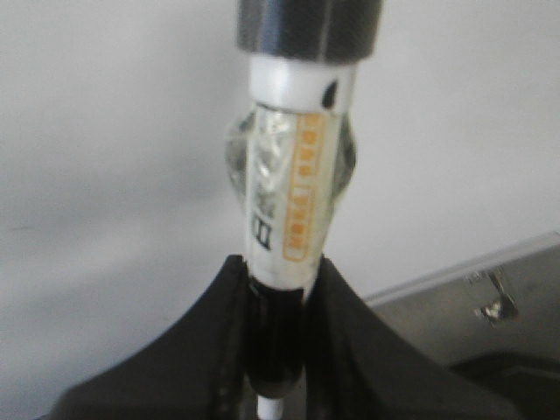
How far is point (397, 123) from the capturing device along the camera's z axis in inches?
7.05

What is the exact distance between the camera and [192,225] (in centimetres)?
19.0

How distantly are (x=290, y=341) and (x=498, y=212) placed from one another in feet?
0.612

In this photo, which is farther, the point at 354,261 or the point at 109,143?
the point at 354,261

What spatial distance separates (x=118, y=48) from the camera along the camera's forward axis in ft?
0.422

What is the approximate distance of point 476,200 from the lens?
0.233m

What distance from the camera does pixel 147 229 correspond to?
18.5cm

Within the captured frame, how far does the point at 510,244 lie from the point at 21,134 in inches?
10.81

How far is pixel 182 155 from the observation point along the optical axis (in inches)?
6.40

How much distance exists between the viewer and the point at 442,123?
186 mm

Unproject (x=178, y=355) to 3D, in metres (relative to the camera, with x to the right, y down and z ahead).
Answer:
(-0.017, 0.027, 0.071)

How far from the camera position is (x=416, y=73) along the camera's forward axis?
0.164 metres

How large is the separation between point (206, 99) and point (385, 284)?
7.30 inches

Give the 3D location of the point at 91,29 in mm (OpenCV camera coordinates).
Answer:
(-54, -46, 123)

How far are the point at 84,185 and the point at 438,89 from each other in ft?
0.464

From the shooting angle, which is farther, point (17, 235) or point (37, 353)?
point (37, 353)

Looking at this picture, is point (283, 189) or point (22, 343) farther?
point (22, 343)

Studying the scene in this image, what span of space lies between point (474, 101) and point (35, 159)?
17.0 cm

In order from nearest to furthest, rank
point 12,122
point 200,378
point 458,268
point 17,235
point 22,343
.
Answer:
point 200,378
point 12,122
point 17,235
point 22,343
point 458,268

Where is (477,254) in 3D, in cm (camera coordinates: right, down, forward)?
(12.6, 4.1, 27.8)

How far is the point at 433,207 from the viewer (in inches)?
8.99

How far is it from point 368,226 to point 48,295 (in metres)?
0.158

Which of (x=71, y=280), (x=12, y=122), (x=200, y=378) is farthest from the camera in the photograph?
(x=71, y=280)
